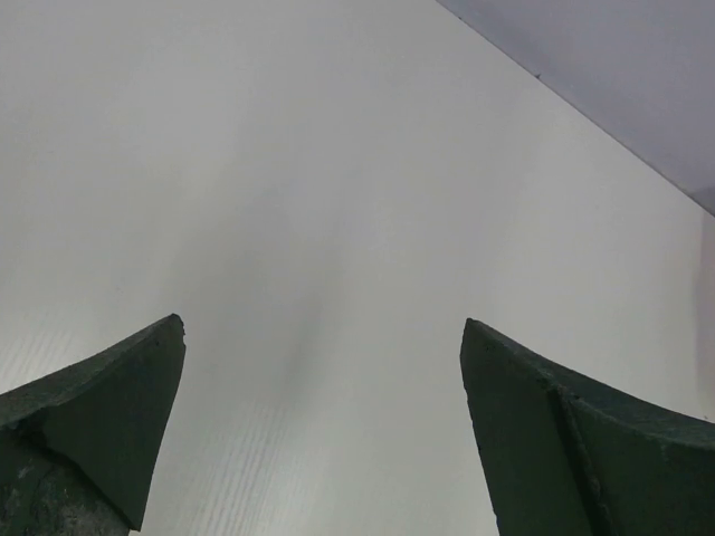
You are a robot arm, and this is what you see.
Question: Is the spot at pixel [489, 66] less than 1000 millimetres from the camera?
Answer: yes

Question: Which is further into the scene, the spot at pixel [380, 197] or the spot at pixel [11, 338]?
Answer: spot at pixel [380, 197]

Question: From the camera, how far is the spot at pixel [60, 304] in millimeters? Number only.
Answer: 301

Question: Range to the spot at pixel [524, 472] in millimeters? Number only.
Answer: 105

Question: Guess how far the spot at pixel [240, 144] is from the lens. (in millimeters) Number only.
Answer: 386

Question: Can you tell how far the spot at pixel [88, 340] is from the camera in millimeters? Number only.
Answer: 304

Question: If you measured straight from the spot at pixel [11, 338] to the spot at pixel [240, 144] with a ruler, what would you get in millimeters? Number only.
Answer: 214

Question: How far is the spot at pixel [60, 304] from the spot at pixel [380, 197] in millimeters? Number only.
Answer: 271

